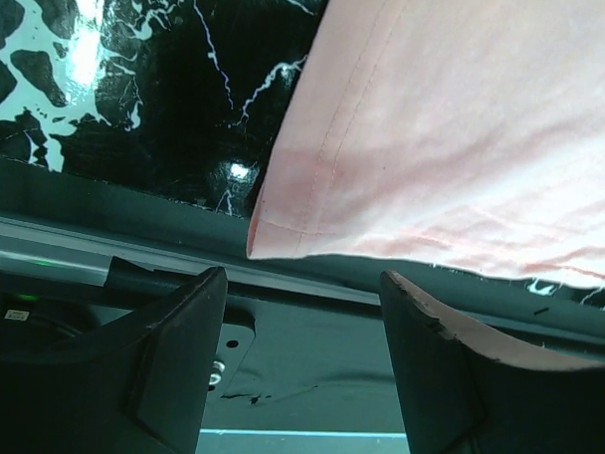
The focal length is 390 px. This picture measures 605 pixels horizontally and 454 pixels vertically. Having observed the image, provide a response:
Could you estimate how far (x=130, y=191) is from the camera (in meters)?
0.146

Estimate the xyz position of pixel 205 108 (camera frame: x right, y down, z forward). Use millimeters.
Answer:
(-33, -40, 132)

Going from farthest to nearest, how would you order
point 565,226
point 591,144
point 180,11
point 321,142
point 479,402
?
point 565,226 > point 591,144 > point 321,142 > point 180,11 > point 479,402

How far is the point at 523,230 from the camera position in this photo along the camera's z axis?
7.72 inches

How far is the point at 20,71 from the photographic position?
0.116 meters

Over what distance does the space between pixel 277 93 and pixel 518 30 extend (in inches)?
3.45

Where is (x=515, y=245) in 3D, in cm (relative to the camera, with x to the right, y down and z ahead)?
(11.3, 1.0, 20.2)

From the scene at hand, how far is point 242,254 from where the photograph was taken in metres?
0.180

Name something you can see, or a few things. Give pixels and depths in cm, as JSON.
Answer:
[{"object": "glossy table", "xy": [236, 171], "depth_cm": 14.9}]

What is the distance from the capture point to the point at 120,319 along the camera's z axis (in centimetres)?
9.4

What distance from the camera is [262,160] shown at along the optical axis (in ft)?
0.485

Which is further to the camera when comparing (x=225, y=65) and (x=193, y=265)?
(x=193, y=265)

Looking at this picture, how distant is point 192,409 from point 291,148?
9.3 centimetres

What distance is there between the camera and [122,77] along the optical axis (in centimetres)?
12.2

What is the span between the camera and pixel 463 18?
0.129 metres

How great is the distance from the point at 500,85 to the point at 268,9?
9.1 centimetres

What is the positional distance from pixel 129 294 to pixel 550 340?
0.279m

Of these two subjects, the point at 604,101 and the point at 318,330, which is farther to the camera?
the point at 318,330
